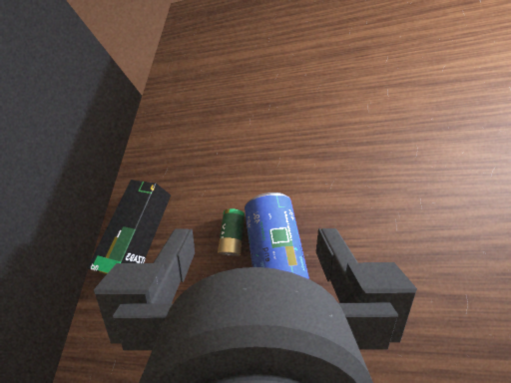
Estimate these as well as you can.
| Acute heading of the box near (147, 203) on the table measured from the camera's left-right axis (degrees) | 76 |
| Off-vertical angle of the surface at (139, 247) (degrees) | 0 |
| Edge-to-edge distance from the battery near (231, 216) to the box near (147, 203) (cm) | 9.0 |
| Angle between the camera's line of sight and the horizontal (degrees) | 62 |
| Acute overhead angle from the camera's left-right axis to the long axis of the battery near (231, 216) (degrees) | 86 |
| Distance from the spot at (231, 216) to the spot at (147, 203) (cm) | 10.7 |
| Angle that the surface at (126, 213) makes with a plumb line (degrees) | 90 |
